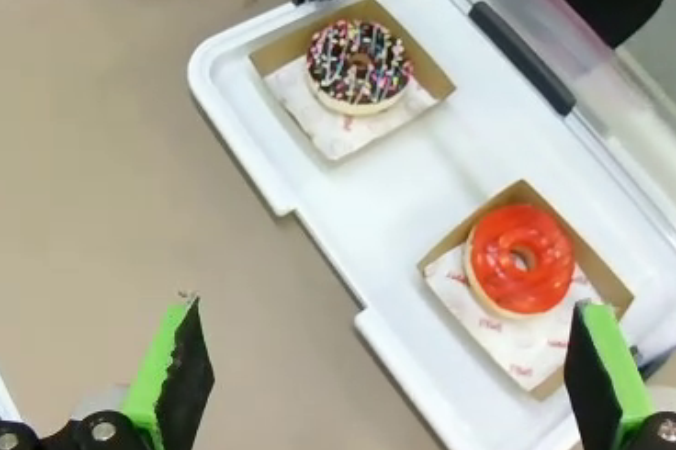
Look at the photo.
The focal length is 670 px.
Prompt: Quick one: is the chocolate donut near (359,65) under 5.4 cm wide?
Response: No

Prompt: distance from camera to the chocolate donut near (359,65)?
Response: 58.3 cm

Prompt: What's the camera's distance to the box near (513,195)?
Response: 55.2 cm

